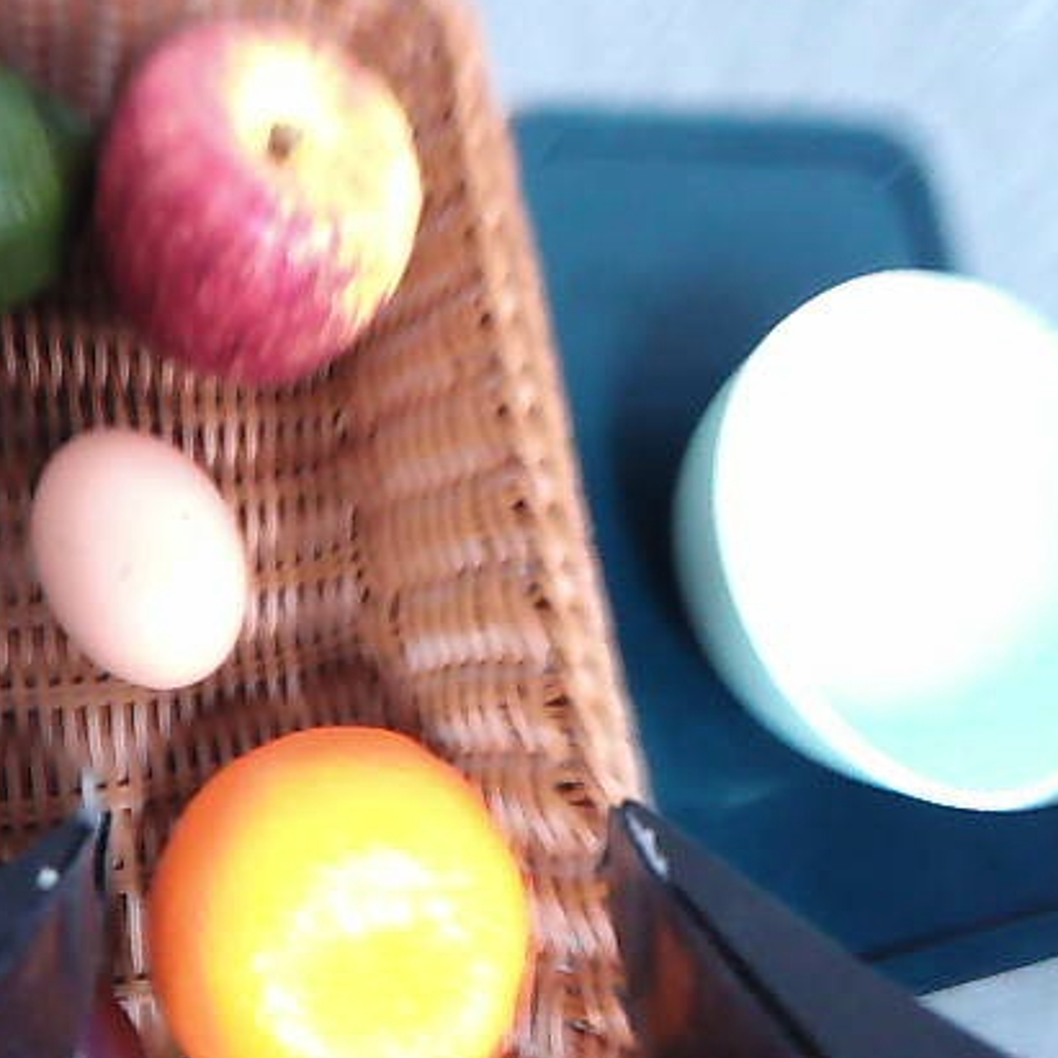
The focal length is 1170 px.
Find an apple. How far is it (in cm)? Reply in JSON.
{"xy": [261, 186], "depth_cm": 23.4}
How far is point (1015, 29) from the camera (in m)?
0.435
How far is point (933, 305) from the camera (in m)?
0.321
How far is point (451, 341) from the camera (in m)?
0.278
